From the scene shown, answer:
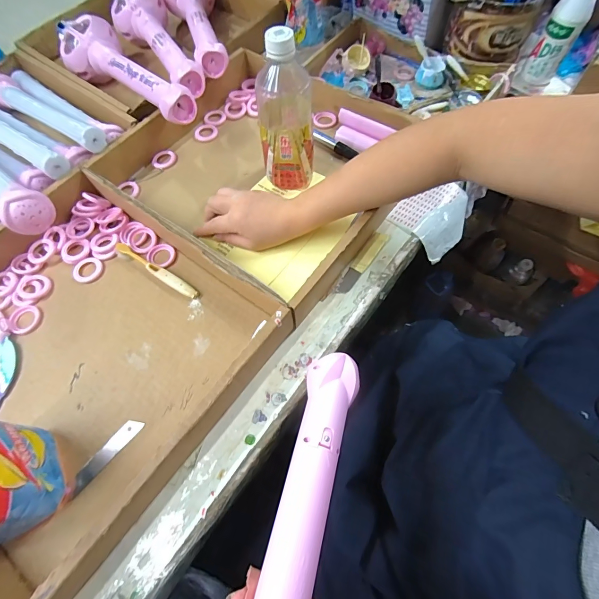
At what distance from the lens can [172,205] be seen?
1.645 ft

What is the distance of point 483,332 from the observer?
113.3cm

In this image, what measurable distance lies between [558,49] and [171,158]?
62.2 cm

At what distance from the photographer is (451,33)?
1.858ft

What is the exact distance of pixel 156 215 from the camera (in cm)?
42.9

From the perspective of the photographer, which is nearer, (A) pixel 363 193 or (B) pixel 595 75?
(A) pixel 363 193

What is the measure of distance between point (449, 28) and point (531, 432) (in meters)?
0.64

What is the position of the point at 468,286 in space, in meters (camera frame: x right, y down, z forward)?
(0.509, -0.041, 1.035)

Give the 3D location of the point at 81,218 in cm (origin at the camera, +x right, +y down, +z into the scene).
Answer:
(-30.3, -11.3, 47.7)

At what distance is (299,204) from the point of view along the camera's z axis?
41.9cm

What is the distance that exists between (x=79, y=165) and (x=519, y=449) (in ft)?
1.95

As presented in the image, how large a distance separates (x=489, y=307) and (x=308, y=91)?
3.059 feet

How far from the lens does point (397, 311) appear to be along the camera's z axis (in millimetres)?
1175

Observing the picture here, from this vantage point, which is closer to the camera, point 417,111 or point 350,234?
point 350,234

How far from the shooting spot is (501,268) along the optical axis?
3.108 ft

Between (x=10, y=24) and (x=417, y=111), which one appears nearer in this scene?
(x=417, y=111)

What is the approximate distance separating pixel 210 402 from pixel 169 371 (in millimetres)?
95

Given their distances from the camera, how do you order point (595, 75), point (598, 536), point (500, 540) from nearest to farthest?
1. point (598, 536)
2. point (500, 540)
3. point (595, 75)

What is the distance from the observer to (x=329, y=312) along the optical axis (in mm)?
418

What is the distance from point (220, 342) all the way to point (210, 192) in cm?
23.5

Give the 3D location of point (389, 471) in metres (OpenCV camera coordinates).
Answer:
(0.105, 0.200, 0.400)

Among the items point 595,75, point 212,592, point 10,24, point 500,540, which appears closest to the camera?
point 500,540

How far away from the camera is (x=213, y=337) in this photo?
405mm
